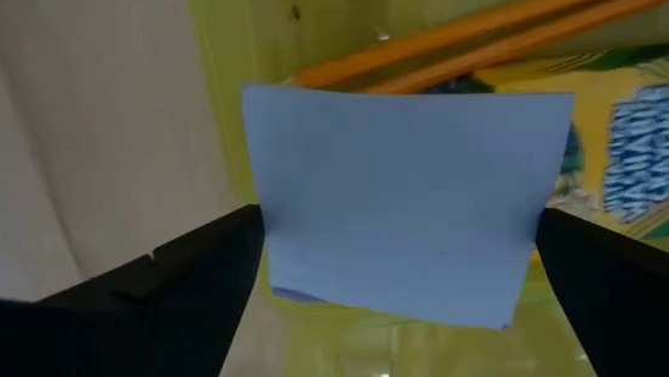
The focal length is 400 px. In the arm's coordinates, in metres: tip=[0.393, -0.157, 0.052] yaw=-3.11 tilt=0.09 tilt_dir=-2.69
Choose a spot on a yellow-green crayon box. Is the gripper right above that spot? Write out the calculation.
Yellow-green crayon box: pixel (645, 169)
Where the gripper would land: (408, 229)
Offset right in the picture ≈ 0.096 m
Offset up in the picture ≈ 0.002 m
Picture right, in the arm's axes = (cos(yaw), sin(yaw)) = (cos(-3.11), sin(-3.11)) = (-1.000, -0.032)
Picture up, in the arm's axes = (-sin(yaw), cos(yaw)) = (0.032, -1.000)
Move = offset right × picture right + offset up × picture up = 0.096 × (-1.000, -0.032) + 0.002 × (0.032, -1.000) = (-0.096, -0.005) m
Goal = tip + move = (0.393, -0.157) + (-0.096, -0.005) = (0.297, -0.162) m
Length of the move = √((-0.096)² + (-0.005)²) = 0.096 m
Lined up (within 0.02 m)? 0.096 ≥ 0.02, so no
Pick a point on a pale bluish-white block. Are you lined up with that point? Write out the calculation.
Pale bluish-white block: pixel (406, 198)
Where the gripper would land: (408, 229)
Offset right in the picture ≈ -0.001 m
Offset up in the picture ≈ 0.010 m
Picture right, in the arm's axes = (cos(yaw), sin(yaw)) = (cos(-3.11), sin(-3.11)) = (-1.000, -0.032)
Picture up, in the arm's axes = (-sin(yaw), cos(yaw)) = (0.032, -1.000)
Move = offset right × picture right + offset up × picture up = -0.001 × (-1.000, -0.032) + 0.010 × (0.032, -1.000) = (0.001, -0.010) m
Goal = tip + move = (0.393, -0.157) + (0.001, -0.010) = (0.394, -0.167) m
Length of the move = √(0.001² + (-0.010)²) = 0.010 m
Lined up (within 0.02 m)? 0.010 < 0.02, so yes
